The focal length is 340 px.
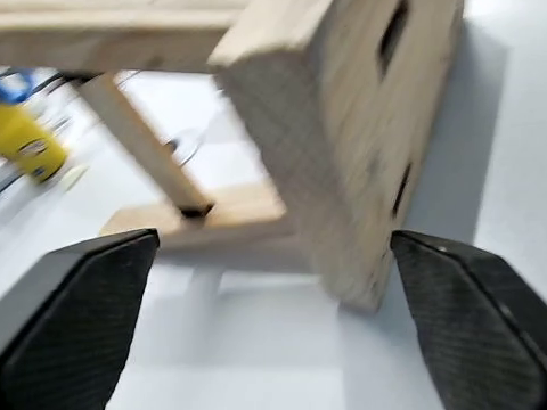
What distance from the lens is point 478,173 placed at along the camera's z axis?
7.31 inches

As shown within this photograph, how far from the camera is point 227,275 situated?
22.4cm

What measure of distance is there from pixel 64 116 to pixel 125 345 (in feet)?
2.096

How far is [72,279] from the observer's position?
62 millimetres

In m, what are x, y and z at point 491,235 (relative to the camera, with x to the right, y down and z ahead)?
(0.103, 0.014, 0.163)

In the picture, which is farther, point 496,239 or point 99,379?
point 496,239

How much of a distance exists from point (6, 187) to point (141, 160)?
0.490m

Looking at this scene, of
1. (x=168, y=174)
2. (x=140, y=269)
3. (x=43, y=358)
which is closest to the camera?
(x=43, y=358)

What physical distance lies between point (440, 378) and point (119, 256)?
0.076 metres

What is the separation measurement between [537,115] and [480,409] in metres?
0.189

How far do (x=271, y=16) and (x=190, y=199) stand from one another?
6.43 inches

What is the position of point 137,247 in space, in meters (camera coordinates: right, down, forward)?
(-0.034, 0.011, 0.086)

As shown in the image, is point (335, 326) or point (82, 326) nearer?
point (82, 326)

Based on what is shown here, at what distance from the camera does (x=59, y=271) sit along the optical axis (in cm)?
6.4

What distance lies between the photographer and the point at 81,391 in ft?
0.209

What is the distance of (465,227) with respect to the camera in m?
0.171

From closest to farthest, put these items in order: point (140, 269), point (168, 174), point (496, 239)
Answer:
point (140, 269) < point (496, 239) < point (168, 174)

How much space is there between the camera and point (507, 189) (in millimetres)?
173

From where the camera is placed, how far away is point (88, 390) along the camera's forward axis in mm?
66

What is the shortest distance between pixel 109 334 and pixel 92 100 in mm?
131

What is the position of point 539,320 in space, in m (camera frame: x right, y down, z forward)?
(0.041, 0.018, 0.053)

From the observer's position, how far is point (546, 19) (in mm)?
230

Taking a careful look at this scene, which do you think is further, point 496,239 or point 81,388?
point 496,239
